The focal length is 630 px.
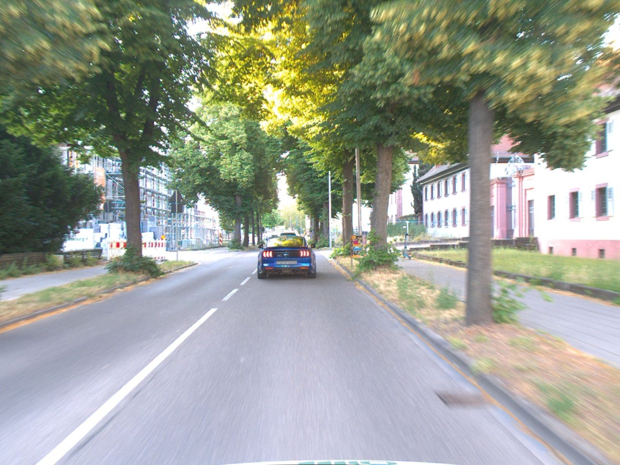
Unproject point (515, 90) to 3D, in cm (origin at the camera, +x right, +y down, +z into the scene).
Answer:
(267, -176, 810)

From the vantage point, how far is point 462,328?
29.7 feet

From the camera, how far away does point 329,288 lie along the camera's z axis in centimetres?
1767

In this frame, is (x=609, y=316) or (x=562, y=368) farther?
(x=609, y=316)

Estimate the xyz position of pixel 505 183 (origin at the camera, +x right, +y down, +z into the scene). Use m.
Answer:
(14.69, -3.53, 46.92)

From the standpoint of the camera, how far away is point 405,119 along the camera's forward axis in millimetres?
19139

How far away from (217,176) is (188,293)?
41.3m

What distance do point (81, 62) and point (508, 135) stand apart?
1486cm

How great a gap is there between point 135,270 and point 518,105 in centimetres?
1626

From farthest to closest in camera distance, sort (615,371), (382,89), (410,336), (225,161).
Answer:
(225,161) → (382,89) → (410,336) → (615,371)

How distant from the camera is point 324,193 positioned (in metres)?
55.1

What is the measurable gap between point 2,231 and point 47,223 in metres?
2.79

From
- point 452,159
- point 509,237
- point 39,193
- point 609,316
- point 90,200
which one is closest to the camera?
point 609,316

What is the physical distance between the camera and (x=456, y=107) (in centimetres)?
1972

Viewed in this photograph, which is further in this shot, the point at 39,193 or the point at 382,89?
the point at 39,193

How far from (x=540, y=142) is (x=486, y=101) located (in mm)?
10763

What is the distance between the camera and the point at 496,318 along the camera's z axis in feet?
29.6

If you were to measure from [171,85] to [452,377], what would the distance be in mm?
18350

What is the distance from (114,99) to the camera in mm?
20637

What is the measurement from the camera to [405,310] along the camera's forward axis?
38.0ft

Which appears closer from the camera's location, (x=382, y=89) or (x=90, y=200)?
(x=382, y=89)

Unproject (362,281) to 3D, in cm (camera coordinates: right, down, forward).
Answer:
(153, 138, 1839)

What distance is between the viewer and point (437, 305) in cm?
1189
